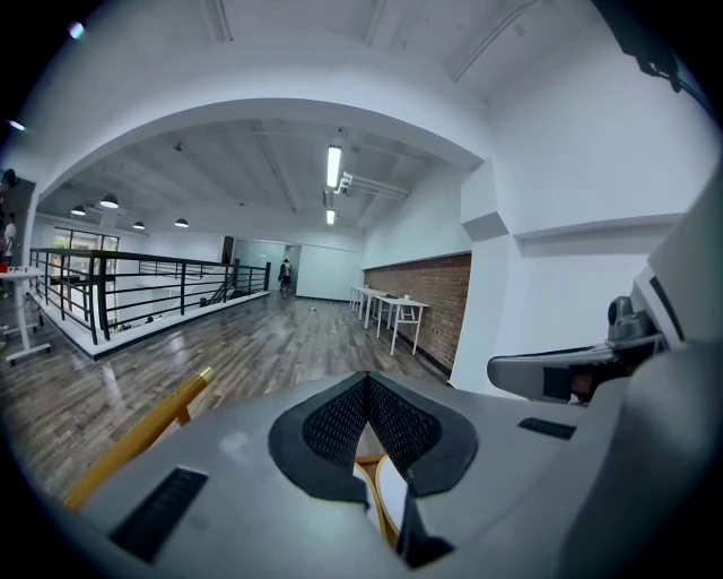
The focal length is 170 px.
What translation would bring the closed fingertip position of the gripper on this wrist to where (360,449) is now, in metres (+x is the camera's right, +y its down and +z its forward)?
(-0.042, 0.898, 0.691)

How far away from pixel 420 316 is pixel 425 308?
6.95 inches

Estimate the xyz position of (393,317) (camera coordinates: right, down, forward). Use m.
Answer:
(0.581, 0.590, 3.621)

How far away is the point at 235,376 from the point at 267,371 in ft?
1.00

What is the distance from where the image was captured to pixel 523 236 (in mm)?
995

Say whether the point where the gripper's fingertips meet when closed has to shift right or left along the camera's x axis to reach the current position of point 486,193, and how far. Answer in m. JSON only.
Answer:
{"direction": "right", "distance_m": 0.947}

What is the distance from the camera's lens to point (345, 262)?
6003mm

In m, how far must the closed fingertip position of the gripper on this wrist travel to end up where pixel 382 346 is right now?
2.62

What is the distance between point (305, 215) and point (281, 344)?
4.83 m

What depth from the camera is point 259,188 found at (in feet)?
13.39

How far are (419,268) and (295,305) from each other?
3670 millimetres

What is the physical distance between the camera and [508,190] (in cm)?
102.6

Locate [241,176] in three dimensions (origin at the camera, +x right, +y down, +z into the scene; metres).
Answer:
(-3.308, -2.981, 3.441)

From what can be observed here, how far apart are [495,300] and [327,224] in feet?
18.64

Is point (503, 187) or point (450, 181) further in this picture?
point (450, 181)

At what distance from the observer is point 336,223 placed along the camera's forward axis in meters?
5.80

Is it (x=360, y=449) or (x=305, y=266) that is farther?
(x=305, y=266)

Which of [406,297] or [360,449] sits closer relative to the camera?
[360,449]

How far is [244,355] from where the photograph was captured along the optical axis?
5.314ft

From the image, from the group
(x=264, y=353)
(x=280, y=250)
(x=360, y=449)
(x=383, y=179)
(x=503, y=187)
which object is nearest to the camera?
(x=360, y=449)

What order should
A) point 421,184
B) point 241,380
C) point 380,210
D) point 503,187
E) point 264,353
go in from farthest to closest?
point 380,210
point 421,184
point 264,353
point 241,380
point 503,187

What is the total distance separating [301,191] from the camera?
4331 millimetres

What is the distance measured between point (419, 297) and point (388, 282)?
1522 millimetres

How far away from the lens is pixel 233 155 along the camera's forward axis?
2575 millimetres

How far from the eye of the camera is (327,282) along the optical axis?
19.366 feet

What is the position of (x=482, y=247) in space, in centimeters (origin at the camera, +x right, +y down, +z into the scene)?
(102.3, -37.6, 132.0)

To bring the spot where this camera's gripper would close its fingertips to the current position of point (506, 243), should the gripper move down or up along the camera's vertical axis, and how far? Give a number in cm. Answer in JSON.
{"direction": "up", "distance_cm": 40.9}
